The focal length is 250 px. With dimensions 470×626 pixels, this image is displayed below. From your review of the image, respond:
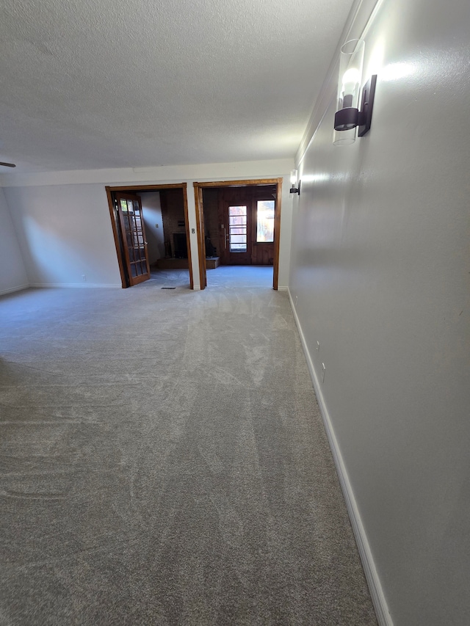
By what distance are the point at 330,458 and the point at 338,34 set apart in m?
2.58

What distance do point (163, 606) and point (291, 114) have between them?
3.68 m

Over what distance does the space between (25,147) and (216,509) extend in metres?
4.97

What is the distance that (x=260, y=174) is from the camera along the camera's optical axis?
4.69m

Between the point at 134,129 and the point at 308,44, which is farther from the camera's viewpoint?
the point at 134,129

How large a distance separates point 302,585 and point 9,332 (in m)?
4.26

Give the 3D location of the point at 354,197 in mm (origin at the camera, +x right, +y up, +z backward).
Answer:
(609, 592, -1277)

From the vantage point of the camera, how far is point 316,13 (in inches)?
54.2

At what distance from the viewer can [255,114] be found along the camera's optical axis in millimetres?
2617

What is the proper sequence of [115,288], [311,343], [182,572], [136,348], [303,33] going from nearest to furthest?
1. [182,572]
2. [303,33]
3. [311,343]
4. [136,348]
5. [115,288]

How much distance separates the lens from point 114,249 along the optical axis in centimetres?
572

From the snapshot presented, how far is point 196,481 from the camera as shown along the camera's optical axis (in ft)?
4.50

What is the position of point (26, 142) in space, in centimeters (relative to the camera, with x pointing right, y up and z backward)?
(-278, 228, -334)

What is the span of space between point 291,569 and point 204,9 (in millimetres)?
2691

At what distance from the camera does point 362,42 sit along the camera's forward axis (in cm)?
106

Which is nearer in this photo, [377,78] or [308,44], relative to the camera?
[377,78]

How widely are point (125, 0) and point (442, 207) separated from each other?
1.79 m

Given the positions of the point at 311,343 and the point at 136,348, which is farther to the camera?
the point at 136,348

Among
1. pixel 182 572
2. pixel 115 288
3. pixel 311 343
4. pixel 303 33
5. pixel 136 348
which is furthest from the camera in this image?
pixel 115 288

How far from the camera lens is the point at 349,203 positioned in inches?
52.9

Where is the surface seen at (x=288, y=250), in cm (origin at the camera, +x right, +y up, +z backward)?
(107, 123, -495)

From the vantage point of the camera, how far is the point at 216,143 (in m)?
3.52

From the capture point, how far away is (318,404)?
1.92 m
